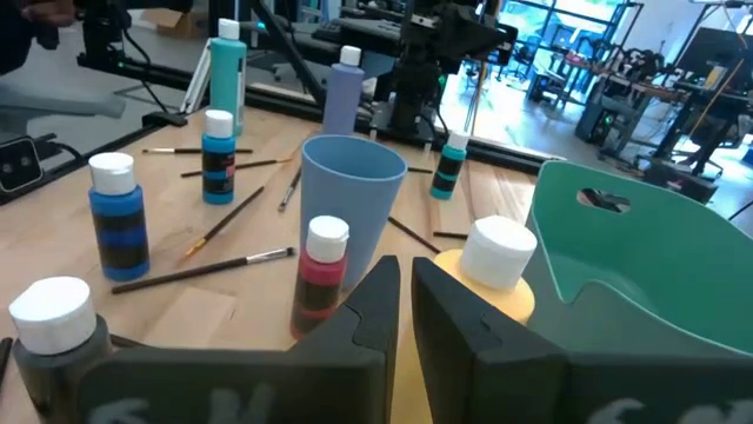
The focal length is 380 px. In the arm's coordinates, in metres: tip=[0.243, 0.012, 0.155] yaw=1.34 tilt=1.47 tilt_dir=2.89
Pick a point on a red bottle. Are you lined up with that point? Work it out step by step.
Red bottle: pixel (322, 273)
Going straight down, the gripper lands: below the image
Offset right in the image ≈ -0.026 m
Offset up in the image ≈ 0.119 m
Image right, in the arm's axes = (cos(yaw), sin(yaw)) = (cos(1.34), sin(1.34)) = (0.229, 0.973)
Image up, in the arm's axes = (-sin(yaw), cos(yaw)) = (-0.973, 0.229)
Move = offset right * image right + offset up * image up = -0.026 * (0.229, 0.973) + 0.119 * (-0.973, 0.229) = (-0.122, 0.002) m
Target = tip + move = (0.243, 0.012) + (-0.122, 0.002) = (0.121, 0.014) m
Length of the move = sqrt((-0.122)^2 + 0.002^2) = 0.122 m
Lined up (within 0.02 m)? 0.122 >= 0.02, so no
